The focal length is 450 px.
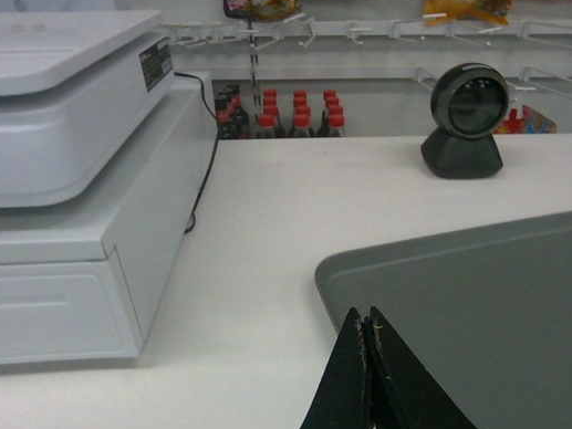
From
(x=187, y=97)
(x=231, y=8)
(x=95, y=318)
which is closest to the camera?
(x=95, y=318)

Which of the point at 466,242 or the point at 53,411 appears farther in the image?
the point at 466,242

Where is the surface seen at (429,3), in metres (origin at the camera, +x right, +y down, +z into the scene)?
(0.329, -0.486, 1.006)

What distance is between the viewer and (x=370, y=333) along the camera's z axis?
86 millimetres

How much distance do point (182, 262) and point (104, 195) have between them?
0.14 m

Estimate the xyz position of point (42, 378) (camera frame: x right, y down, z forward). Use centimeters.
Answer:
(-16.6, 11.3, 31.4)

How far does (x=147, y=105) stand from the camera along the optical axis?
1.286 feet

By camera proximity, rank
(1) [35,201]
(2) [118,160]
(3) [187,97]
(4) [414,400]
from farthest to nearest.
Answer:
1. (3) [187,97]
2. (2) [118,160]
3. (1) [35,201]
4. (4) [414,400]

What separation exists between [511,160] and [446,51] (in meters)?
0.57

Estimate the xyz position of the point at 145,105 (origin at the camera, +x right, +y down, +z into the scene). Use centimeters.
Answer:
(-11.8, -9.2, 38.5)

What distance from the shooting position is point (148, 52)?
0.41 m

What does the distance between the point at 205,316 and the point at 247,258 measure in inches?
3.30

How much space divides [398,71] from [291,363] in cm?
95.6

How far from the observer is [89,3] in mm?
574

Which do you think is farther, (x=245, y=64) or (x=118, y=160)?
(x=245, y=64)

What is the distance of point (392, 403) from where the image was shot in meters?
0.07

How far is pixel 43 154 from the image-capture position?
244mm

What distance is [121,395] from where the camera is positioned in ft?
0.98

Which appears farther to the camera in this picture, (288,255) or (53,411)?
(288,255)

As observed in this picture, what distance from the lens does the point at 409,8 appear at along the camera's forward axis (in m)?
1.03

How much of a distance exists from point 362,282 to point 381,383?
30.7cm

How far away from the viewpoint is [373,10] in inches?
40.79
